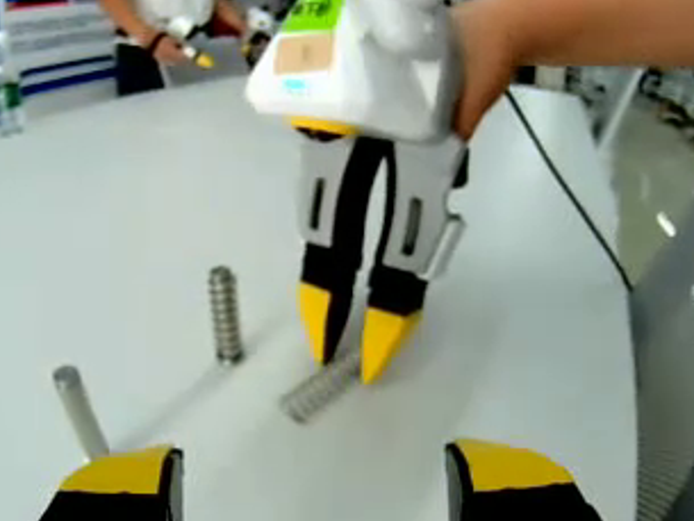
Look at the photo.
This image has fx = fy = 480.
If you measured from the camera, would the surface at (x=242, y=385) or the surface at (x=299, y=253) be closer? The surface at (x=242, y=385)
If you measured from the camera, would the surface at (x=14, y=271) or the surface at (x=105, y=139) be closer? The surface at (x=14, y=271)
If you measured from the camera, would the surface at (x=64, y=253) or the surface at (x=369, y=371) be closer? The surface at (x=369, y=371)
Give me the range from the camera to the surface at (x=42, y=137). Report lengths in centimetres. 75.6cm
Give the 3D distance separating the surface at (x=105, y=139) and the surface at (x=42, y=137). Report lengths in centimetres. 16.7cm
How far is it from the surface at (x=242, y=385) over to the surface at (x=299, y=253) (centimetres)? 15.3cm
